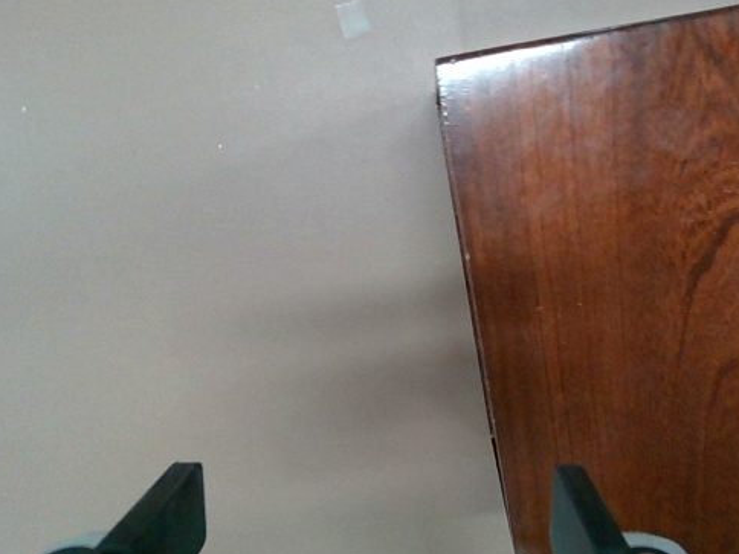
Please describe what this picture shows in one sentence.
A glossy reddish-brown wooden surface stands out on the right against a plain greyish background, with two dark gripper fingers visible at the bottom edge.
What's the depth of point (72, 397) in this frame (cm)? Just the number.
61
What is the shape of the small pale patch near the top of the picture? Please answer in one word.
Rectangular
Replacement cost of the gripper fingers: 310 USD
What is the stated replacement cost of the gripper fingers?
310 USD
Roughly how much farther back than the point seen at (686, 273) is point (264, 530) (cm)? Just the number.
29
For this image, determine the depth of point (193, 550). (in cm) Just the number.
15
